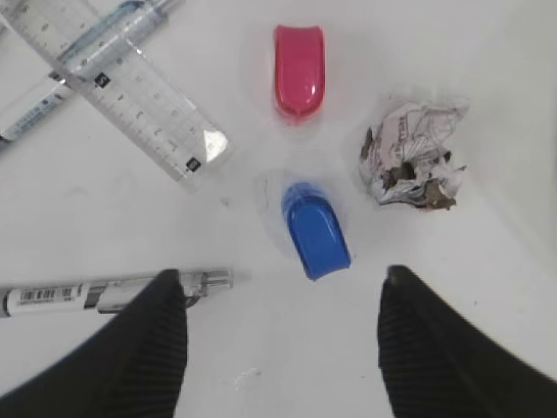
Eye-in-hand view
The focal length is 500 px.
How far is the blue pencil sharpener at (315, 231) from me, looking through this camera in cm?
19.1 cm.
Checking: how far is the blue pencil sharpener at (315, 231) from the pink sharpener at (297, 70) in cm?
6.1 cm.
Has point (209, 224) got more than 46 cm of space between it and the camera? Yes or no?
No.
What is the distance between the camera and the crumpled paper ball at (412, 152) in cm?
19.1 cm.
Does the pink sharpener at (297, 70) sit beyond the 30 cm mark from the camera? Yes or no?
No.
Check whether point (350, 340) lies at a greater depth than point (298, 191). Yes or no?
Yes.
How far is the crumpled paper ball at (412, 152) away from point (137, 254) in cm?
12.7 cm.
